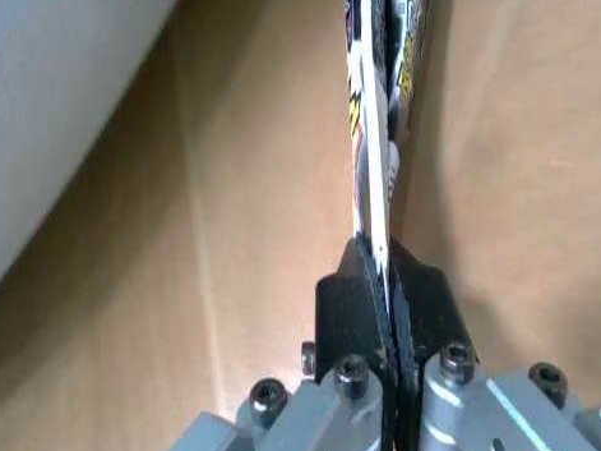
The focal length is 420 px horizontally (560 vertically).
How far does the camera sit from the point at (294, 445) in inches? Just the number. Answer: 3
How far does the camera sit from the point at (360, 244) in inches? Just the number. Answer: 5
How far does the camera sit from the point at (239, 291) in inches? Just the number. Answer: 6
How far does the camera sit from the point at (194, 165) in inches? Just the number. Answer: 7
